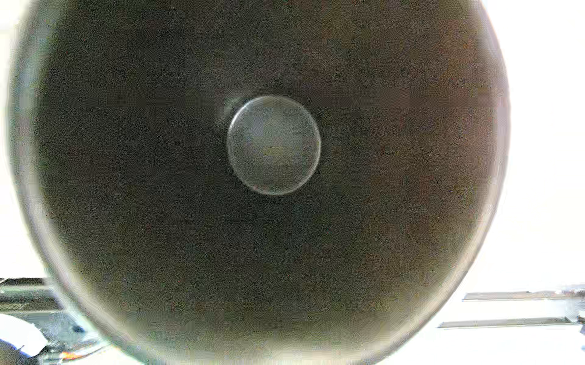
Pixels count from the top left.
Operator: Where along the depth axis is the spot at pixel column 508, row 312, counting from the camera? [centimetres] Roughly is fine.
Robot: Approx. 20cm.
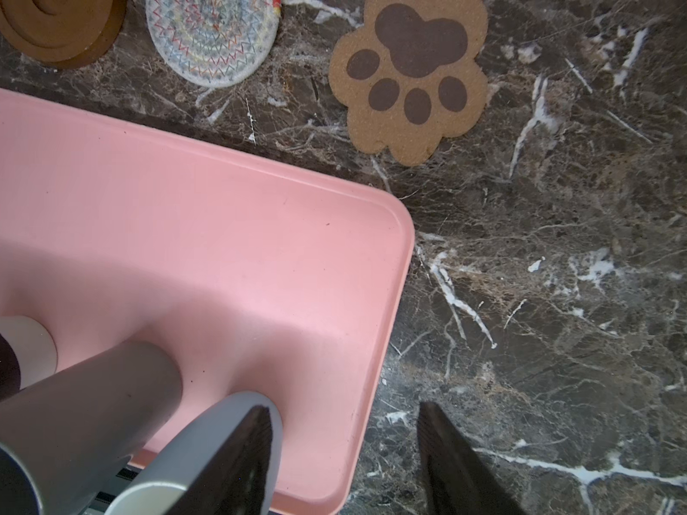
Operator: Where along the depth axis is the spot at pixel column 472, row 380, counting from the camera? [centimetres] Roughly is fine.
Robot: Approx. 24cm.
